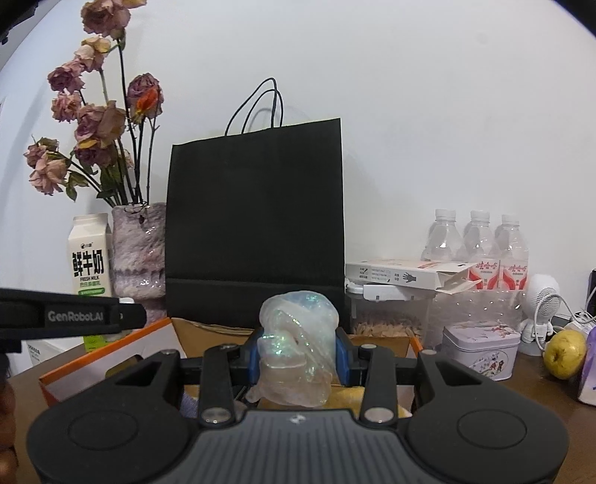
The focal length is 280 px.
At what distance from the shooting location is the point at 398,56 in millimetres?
370

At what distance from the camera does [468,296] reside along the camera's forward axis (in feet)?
1.177

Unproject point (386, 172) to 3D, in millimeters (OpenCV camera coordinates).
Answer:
(140, -153, 410)

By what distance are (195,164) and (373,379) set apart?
14.58 inches

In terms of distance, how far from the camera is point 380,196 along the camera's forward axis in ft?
1.370

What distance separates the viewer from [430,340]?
0.373 m

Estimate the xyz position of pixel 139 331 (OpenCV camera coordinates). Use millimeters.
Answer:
(-202, 79, 304)

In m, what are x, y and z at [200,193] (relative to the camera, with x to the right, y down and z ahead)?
(-0.134, -0.103, 0.353)

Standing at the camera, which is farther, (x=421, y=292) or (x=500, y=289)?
(x=500, y=289)

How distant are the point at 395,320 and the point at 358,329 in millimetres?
50

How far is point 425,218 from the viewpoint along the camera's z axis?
408 mm

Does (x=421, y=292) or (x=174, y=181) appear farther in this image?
(x=174, y=181)

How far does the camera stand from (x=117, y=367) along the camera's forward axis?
0.252 m

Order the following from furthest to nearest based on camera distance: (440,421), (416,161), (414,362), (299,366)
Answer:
(416,161), (299,366), (414,362), (440,421)

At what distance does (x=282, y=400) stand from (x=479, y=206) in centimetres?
44.1

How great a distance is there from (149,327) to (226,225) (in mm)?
169

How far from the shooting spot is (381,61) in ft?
1.241

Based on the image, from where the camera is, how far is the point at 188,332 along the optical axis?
363 millimetres

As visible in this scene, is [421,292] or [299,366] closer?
[299,366]

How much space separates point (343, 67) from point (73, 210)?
0.734m

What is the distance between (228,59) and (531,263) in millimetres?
701

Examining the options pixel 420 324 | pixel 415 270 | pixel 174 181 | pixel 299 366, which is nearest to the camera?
pixel 299 366

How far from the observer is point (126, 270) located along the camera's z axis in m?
0.369
